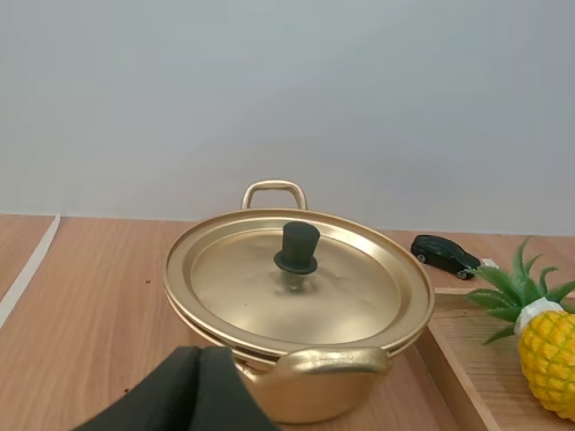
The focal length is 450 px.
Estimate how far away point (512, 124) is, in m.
0.461
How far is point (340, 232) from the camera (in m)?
0.344
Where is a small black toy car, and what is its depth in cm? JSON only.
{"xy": [441, 253], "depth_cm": 44.2}
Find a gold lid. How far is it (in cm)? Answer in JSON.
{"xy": [368, 294], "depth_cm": 27.3}
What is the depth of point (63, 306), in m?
0.354
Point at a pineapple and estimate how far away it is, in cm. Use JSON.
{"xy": [566, 352], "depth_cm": 26.5}
